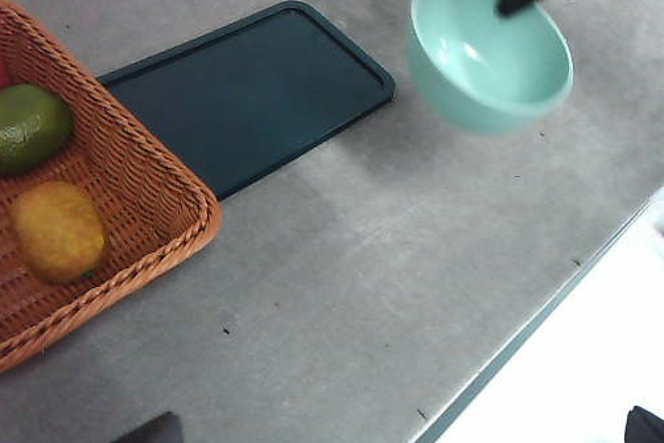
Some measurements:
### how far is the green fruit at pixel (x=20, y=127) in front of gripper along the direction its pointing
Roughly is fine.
About 33 cm.

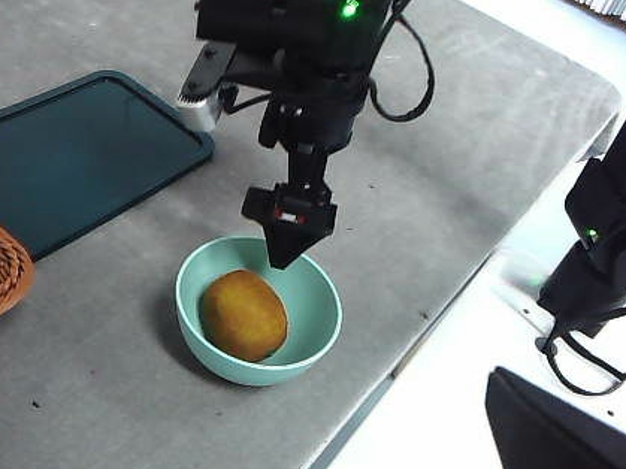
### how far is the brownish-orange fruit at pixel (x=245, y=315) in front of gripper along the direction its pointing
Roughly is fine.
About 32 cm.

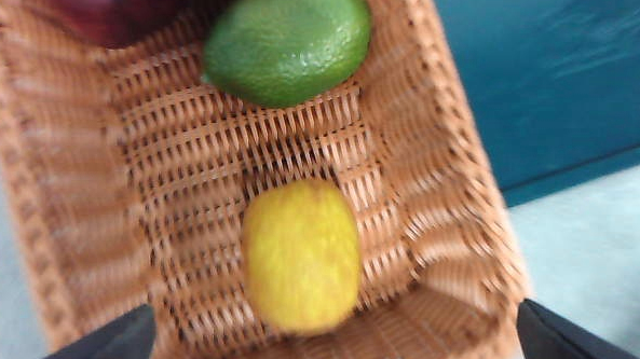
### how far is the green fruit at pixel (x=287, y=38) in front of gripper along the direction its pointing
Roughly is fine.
About 12 cm.

